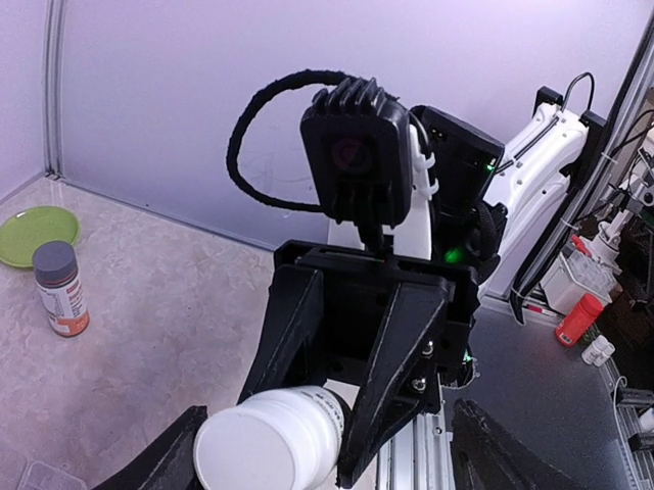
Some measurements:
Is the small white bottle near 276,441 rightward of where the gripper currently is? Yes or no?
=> No
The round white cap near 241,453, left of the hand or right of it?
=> left
